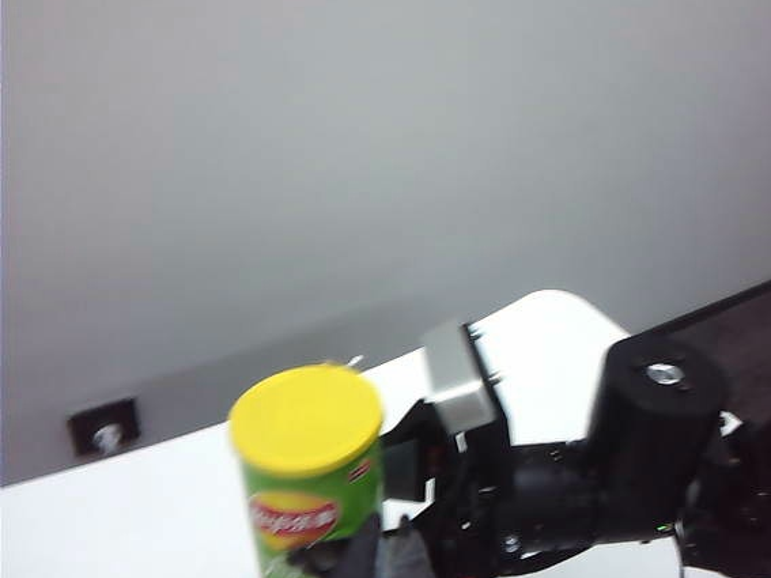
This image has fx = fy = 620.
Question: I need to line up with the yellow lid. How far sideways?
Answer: It's 0.058 meters left.

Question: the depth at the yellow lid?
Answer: That's 0.288 meters.

